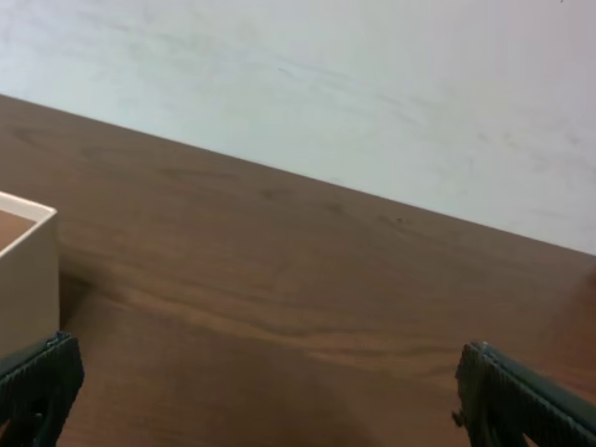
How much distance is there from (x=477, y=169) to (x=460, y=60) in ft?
0.532

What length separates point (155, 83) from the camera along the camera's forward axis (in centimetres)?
55.0

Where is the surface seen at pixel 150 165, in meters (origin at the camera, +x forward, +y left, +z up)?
(0.507, 0.191, 0.075)

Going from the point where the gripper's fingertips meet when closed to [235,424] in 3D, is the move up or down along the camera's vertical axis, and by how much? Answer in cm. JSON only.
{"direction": "down", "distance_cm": 9.4}

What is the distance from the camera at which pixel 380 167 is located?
2.012 feet

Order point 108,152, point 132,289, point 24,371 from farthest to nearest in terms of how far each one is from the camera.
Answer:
point 108,152 → point 132,289 → point 24,371

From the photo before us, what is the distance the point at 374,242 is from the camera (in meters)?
0.510

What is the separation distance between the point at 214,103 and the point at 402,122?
268 millimetres

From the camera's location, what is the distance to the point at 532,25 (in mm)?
522

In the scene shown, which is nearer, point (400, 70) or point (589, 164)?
point (400, 70)

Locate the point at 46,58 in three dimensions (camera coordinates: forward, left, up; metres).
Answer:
(0.533, 0.352, 0.231)

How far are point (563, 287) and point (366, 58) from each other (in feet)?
1.308

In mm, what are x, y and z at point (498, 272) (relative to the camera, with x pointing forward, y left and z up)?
(539, -257, -63)

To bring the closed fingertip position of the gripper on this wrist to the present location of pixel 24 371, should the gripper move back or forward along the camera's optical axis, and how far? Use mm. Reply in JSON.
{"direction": "back", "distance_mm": 24}

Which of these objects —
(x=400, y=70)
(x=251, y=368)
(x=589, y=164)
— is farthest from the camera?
(x=589, y=164)

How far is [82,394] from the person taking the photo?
0.782 ft

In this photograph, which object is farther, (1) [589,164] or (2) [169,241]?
(1) [589,164]

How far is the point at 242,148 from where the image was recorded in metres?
0.599

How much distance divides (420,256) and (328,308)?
187mm

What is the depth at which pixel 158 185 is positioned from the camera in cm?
47.4

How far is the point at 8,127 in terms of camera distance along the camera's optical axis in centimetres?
48.4

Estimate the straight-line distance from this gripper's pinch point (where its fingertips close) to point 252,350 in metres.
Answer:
0.225

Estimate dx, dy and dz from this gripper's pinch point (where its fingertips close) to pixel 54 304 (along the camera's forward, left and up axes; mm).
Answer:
(149, 148, -17)

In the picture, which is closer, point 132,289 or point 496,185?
point 132,289

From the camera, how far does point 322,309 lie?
0.375 meters

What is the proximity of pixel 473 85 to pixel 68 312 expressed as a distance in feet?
1.794

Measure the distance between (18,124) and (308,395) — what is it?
1.624 feet
